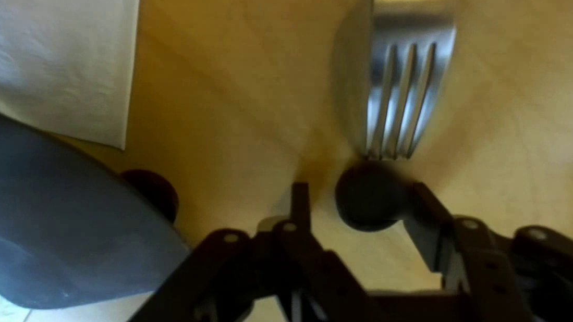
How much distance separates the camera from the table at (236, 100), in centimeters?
Roughly 14.8 centimeters
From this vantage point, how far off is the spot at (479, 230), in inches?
Roughly 4.9 inches
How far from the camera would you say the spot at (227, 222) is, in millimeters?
Roughly 172 millimeters
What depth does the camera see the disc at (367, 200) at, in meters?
Roughly 0.159 meters
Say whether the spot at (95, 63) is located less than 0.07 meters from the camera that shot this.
No
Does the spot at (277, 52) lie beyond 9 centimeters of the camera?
Yes
